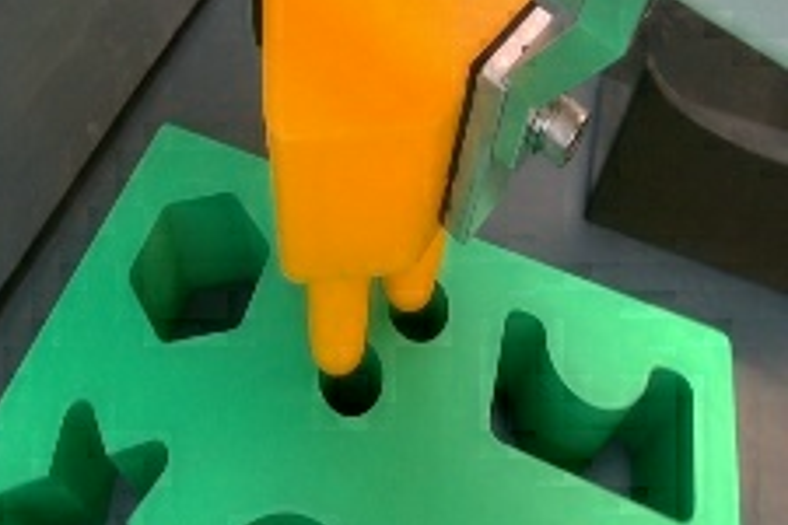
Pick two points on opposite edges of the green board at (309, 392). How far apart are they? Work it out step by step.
Actual size ≈ 24.2 cm
Opposite edges: (8, 392), (730, 392)
Size in the image = 730 - 8 = 722 px
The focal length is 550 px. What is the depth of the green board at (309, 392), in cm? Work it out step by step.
Depth = focal length * actual size / size in the image = 550 * 24.2 / 722 = 18.4 cm
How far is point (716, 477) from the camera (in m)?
0.17
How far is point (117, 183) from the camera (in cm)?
29.4
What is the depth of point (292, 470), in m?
0.17
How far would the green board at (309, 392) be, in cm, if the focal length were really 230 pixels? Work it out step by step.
Depth = focal length * actual size / size in the image = 230 * 24.2 / 722 = 7.7 cm
